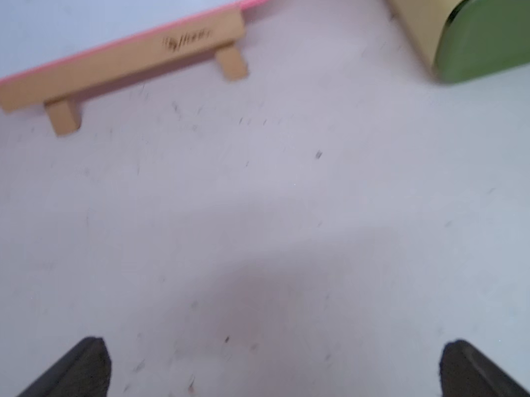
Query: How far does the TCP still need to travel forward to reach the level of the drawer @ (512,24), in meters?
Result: About 0.167 meters along the axis.
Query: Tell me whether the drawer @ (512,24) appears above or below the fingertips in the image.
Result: The drawer @ (512,24) appears above the fingertips in the image.
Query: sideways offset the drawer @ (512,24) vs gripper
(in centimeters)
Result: That's 14.9 centimeters to the right.
